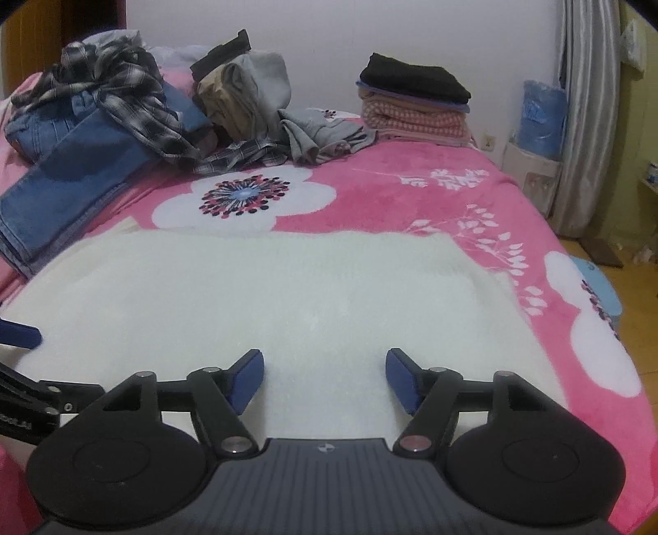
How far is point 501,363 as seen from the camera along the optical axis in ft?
0.490

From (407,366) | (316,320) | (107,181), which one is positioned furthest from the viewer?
(107,181)

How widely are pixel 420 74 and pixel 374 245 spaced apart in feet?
1.780

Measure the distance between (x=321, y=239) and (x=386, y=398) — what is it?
0.162 metres

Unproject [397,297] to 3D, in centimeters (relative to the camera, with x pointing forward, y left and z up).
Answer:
(20.7, -4.8, -1.1)

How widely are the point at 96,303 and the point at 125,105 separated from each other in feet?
1.234

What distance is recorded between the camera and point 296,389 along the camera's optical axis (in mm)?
156

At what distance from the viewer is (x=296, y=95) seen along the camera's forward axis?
56.46 inches

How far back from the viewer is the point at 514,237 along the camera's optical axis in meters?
0.303

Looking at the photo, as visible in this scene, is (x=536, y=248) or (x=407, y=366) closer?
(x=407, y=366)

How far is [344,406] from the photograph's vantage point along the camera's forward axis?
5.73 inches

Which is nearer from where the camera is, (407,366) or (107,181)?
(407,366)

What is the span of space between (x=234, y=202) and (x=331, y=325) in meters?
0.275

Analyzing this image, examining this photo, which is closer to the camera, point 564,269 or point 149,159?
point 564,269

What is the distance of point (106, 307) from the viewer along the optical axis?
0.206 m

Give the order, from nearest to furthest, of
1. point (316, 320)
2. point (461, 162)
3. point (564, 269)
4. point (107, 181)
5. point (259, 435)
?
point (259, 435), point (316, 320), point (564, 269), point (107, 181), point (461, 162)

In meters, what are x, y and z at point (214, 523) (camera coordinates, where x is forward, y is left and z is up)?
(0.034, 0.017, -0.037)

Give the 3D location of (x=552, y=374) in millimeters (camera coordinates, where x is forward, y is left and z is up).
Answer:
(131, -125, -51)

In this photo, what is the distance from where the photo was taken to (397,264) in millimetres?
237

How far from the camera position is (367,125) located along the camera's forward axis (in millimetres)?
618

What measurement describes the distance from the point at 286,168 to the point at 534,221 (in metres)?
0.387

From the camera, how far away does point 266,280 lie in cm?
23.0

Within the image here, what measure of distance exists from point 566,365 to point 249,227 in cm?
34.1
